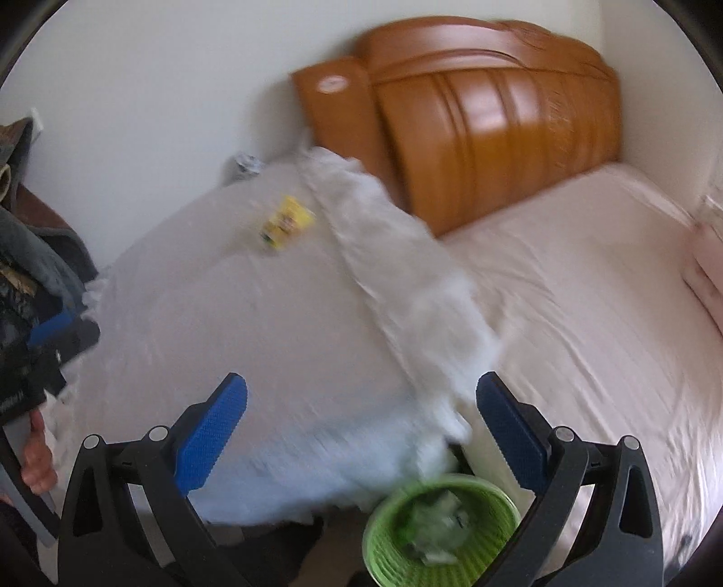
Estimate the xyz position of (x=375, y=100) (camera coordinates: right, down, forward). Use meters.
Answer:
(0.031, -0.407, 0.470)

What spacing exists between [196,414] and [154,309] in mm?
394

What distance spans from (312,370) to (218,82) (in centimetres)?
61.3

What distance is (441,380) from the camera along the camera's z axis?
207 mm

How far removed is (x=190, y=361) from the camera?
0.28m

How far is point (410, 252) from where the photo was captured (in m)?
0.28

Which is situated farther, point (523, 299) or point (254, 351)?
point (523, 299)

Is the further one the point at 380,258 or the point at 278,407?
the point at 380,258

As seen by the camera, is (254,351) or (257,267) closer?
(254,351)

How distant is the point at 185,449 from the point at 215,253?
395 millimetres

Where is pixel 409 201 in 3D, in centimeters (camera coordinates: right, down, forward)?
(11.3, -22.4, 61.7)

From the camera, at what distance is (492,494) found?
35.0cm

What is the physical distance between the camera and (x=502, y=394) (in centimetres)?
8.8

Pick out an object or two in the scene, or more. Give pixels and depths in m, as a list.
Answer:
- pink sheet [588,293]: 0.521 m
- crumpled grey scrap [246,163]: 0.529 m
- white cloth-covered table [204,315]: 0.319 m
- green bin [441,528]: 0.450 m
- yellow wrapper [286,223]: 0.343 m

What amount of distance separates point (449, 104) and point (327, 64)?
284 millimetres

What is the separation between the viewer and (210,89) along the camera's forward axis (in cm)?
41.0

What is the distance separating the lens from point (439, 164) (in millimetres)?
568

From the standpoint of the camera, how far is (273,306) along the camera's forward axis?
0.982ft
